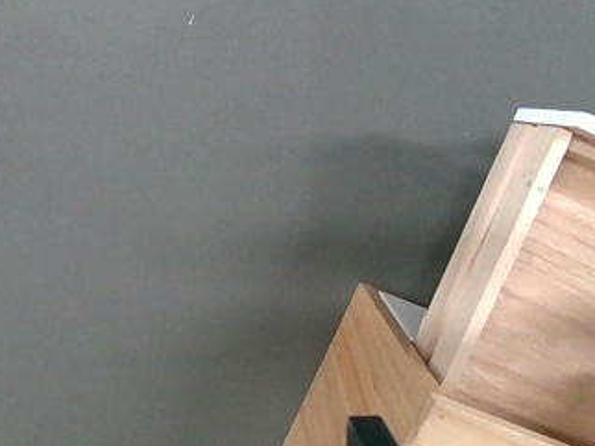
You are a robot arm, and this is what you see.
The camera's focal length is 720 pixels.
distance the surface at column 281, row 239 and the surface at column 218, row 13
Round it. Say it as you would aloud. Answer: nineteen centimetres
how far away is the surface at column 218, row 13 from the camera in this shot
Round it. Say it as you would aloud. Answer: fifty-five centimetres
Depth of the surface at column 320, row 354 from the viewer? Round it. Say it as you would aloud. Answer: sixty-three centimetres
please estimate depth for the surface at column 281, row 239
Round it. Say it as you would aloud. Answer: sixty centimetres
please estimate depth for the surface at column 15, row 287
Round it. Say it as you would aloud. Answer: fifty-nine centimetres
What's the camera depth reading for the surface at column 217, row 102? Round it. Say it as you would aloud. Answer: fifty-seven centimetres
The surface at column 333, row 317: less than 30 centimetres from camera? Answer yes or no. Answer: no
